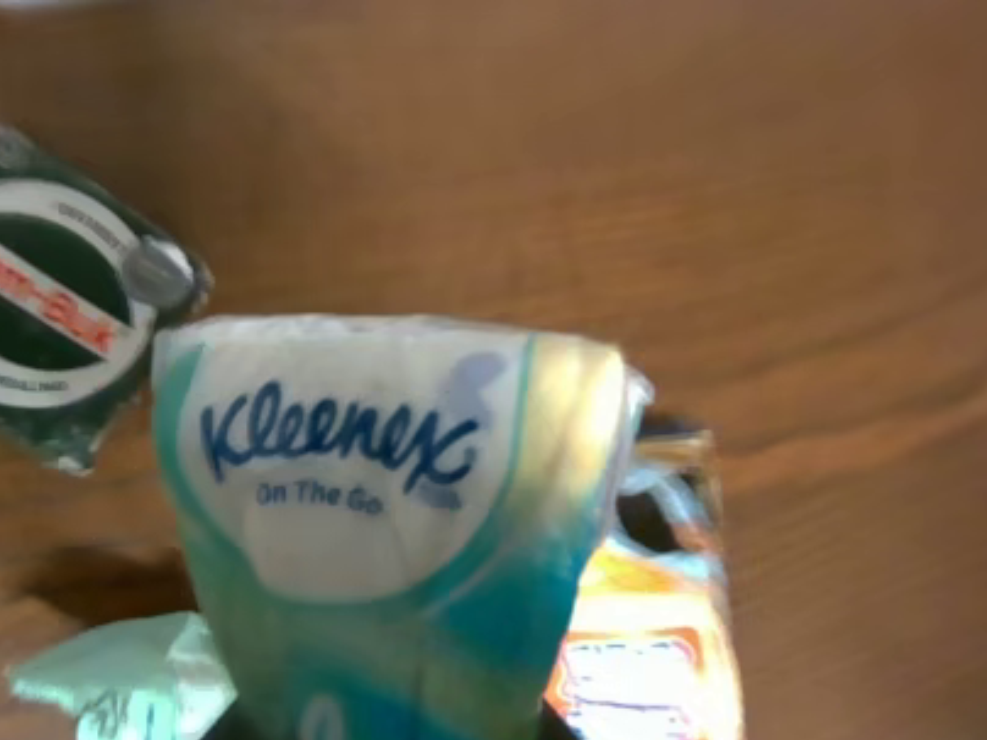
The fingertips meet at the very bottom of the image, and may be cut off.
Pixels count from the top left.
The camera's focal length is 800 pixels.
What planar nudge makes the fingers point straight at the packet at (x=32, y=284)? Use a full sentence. The move is 8.0 centimetres to the left and 2.4 centimetres up.
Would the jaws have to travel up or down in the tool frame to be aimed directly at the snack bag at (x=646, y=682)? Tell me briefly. It's down in the gripper's frame.
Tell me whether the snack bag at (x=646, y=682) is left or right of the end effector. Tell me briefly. Hmm, right.
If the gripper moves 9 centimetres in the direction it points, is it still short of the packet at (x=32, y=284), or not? yes
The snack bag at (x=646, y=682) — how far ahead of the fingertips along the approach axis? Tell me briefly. About 7.4 centimetres, forward only.
